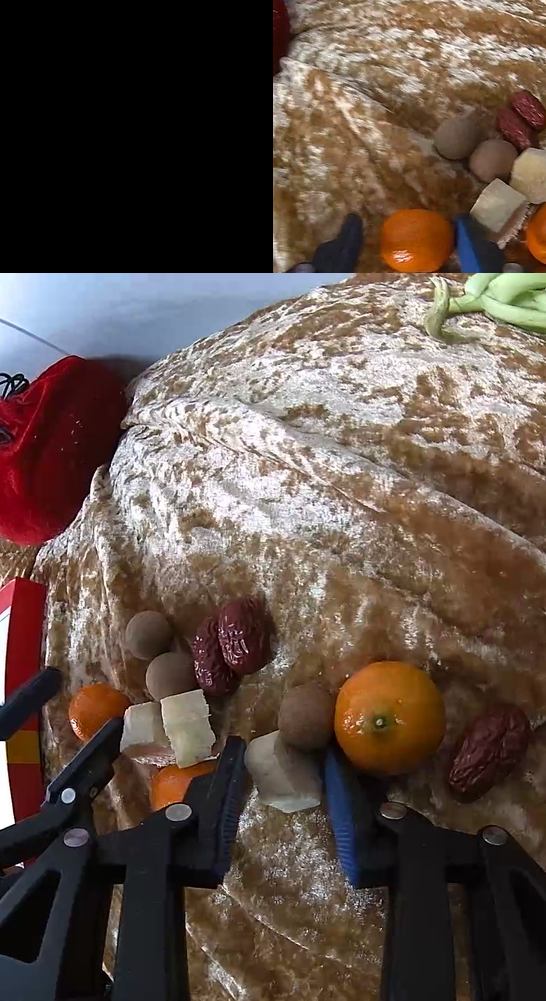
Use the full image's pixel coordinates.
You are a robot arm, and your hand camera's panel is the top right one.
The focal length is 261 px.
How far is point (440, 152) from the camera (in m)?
0.137
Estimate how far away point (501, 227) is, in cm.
10.8
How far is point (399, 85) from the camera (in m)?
0.164
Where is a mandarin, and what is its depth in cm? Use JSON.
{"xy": [416, 241], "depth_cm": 10.4}
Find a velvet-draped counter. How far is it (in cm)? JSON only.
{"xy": [420, 65], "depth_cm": 16.7}
